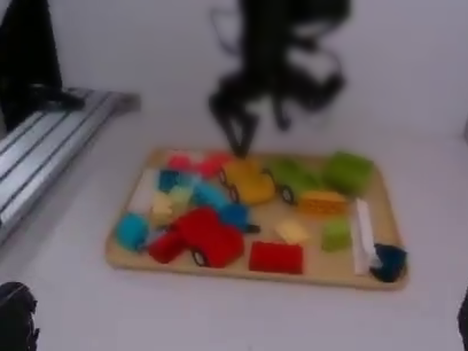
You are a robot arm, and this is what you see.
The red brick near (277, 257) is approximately 36 mm in width.
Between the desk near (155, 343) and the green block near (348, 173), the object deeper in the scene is the green block.
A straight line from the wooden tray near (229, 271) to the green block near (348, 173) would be 234 mm long.
